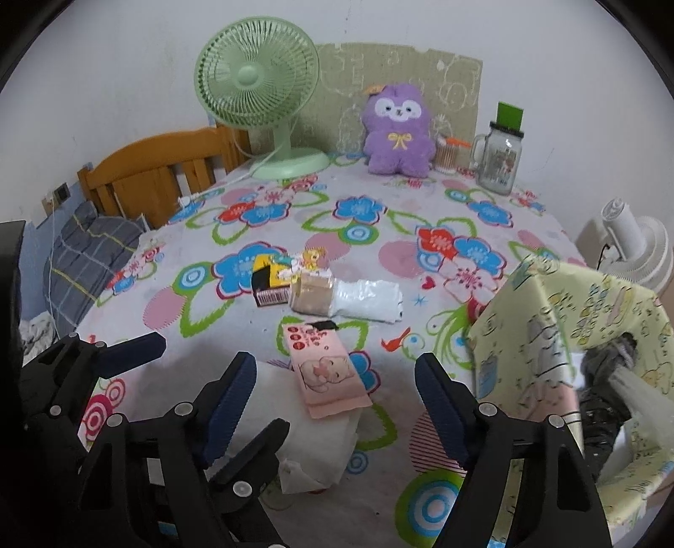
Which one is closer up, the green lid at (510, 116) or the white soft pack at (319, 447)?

the white soft pack

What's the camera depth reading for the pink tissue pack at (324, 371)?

16.6 centimeters

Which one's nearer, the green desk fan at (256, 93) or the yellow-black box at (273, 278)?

the yellow-black box

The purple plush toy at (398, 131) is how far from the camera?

40.7 centimeters

